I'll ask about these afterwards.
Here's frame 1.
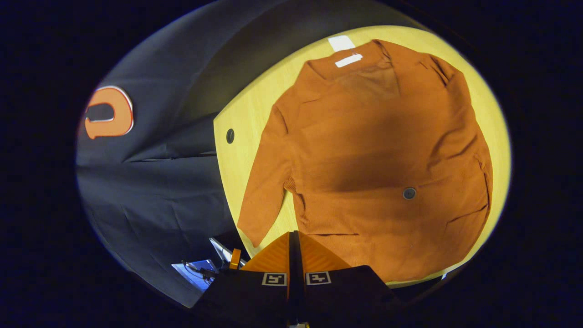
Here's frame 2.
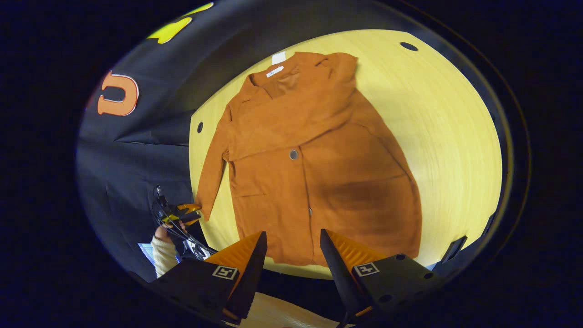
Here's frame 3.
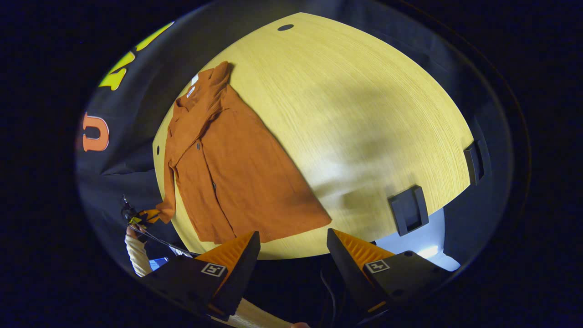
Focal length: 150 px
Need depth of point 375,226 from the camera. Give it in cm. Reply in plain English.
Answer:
Point 375,226 sits about 20.2 centimeters away.
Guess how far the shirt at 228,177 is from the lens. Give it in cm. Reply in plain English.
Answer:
It's about 30.6 centimeters away.
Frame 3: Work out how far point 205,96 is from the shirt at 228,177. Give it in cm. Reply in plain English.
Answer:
About 26.1 centimeters.
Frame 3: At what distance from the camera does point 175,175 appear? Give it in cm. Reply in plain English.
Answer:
The camera is 42.5 centimeters from point 175,175.
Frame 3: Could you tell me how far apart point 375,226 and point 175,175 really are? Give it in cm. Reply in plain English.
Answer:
Estimated: 63.2 centimeters.
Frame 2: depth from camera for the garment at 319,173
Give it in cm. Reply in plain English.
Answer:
28.0 centimeters or so.
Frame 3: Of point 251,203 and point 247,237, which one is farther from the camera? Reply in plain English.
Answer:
My answer is point 251,203.
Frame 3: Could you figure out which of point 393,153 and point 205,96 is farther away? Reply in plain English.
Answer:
Point 205,96 is the farther one.
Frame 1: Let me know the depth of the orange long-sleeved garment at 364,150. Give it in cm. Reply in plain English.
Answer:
Roughly 20.5 centimeters from the viewpoint.
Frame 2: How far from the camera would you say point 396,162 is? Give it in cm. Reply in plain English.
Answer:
Its depth is about 21.0 centimeters.
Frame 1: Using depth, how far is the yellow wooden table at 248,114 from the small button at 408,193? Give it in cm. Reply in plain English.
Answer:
Around 45.5 centimeters, point to point.
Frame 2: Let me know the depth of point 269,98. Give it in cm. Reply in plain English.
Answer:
Roughly 33.2 centimeters from the viewpoint.
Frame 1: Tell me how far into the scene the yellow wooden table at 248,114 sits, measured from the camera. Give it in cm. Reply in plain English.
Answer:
40.3 centimeters.
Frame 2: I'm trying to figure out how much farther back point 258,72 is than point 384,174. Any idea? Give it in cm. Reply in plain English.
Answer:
Roughly 13.4 centimeters.
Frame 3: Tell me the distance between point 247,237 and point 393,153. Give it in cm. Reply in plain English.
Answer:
Best guess: 23.3 centimeters.
